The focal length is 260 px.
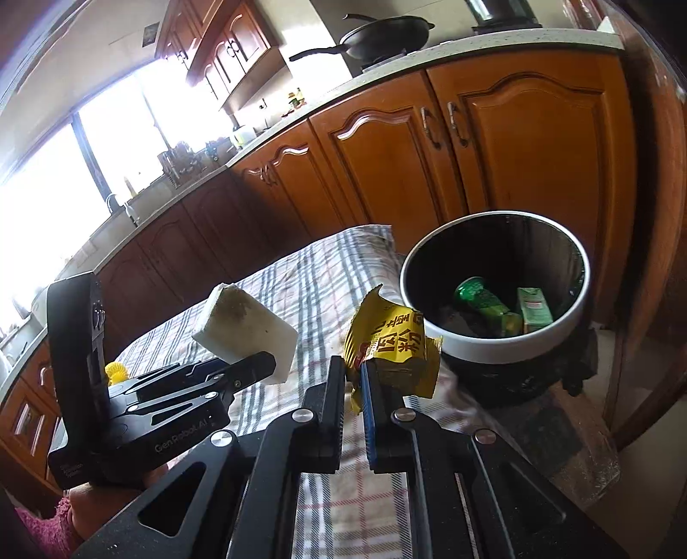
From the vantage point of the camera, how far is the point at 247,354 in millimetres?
175

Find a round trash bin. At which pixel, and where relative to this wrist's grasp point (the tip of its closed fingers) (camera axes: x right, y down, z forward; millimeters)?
(493, 344), offset (104, -1, 41)

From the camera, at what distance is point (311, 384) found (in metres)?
0.24

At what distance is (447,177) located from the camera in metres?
0.60

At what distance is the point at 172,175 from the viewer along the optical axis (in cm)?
141.4

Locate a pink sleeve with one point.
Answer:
[51, 524]

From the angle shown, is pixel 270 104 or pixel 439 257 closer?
pixel 439 257

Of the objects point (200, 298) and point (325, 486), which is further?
point (200, 298)

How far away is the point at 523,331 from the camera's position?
228 millimetres

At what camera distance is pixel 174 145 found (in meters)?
1.38

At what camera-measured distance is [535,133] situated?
36.7 cm

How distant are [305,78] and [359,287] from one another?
118.8cm

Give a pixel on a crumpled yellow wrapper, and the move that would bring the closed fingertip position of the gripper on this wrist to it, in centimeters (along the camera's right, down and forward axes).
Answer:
[393, 344], offset (2.0, -1.3, -0.4)

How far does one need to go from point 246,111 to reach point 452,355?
2371 mm

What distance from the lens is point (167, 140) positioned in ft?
5.00

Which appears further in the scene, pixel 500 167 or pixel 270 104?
pixel 270 104

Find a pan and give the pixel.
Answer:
(381, 41)

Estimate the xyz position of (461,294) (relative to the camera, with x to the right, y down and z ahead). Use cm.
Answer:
(12.2, 0.0, 27.1)

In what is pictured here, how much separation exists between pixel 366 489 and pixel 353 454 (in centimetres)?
3.1

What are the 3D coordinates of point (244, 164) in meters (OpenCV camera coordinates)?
(-0.570, -0.701, 1.232)

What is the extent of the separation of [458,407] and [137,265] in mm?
1643
